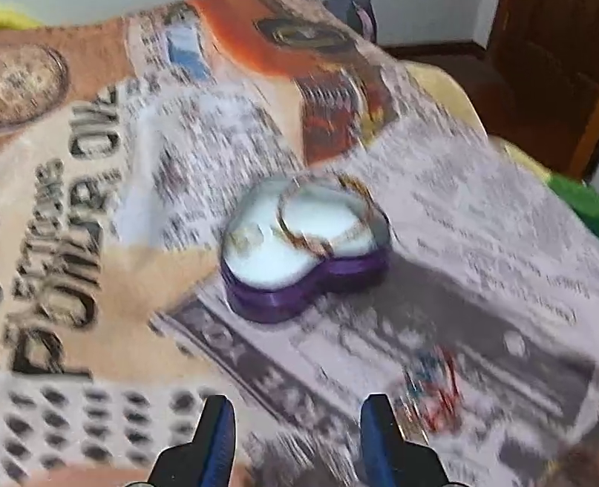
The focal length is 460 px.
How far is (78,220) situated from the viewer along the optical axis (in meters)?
0.271

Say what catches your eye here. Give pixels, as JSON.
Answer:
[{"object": "bracelet", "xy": [429, 390]}]

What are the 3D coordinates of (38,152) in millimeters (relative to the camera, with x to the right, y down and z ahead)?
(-208, -78, 319)

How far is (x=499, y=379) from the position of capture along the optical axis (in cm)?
21.6

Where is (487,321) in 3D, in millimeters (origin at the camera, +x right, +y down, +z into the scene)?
(108, 42, 243)

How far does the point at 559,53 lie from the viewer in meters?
1.649

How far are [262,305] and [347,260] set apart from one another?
0.052 meters

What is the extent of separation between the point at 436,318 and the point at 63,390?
197 mm

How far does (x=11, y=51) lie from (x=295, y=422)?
57.3 cm

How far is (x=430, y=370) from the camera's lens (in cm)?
22.2

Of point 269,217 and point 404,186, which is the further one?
point 404,186

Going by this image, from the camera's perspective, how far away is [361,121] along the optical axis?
42.2 cm

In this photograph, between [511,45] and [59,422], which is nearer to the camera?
[59,422]

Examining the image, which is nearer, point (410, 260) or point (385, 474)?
point (385, 474)

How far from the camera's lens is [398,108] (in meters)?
0.429

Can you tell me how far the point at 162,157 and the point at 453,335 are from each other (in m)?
0.234

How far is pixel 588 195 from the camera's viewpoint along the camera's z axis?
35.4 cm

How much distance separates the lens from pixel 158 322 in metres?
0.242
